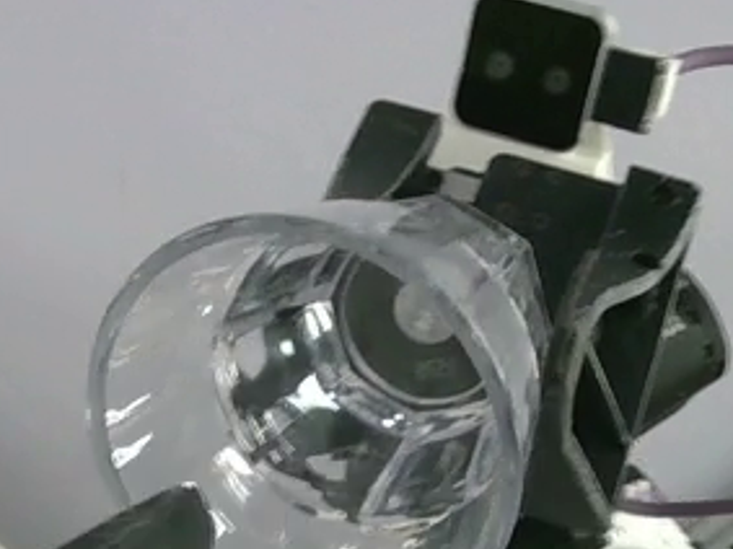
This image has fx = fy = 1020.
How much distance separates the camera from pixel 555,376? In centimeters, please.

18.2 centimeters

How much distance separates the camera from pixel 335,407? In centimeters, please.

18.3 centimeters

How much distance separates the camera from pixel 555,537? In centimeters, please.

36.1 centimeters

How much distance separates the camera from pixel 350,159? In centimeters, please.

27.7 centimeters

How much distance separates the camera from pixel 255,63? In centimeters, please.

72.8 centimeters

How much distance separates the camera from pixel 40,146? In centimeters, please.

72.6 centimeters

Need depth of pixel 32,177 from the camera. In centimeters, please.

73.0 centimeters

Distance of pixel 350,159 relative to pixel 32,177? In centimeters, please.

50.7 centimeters

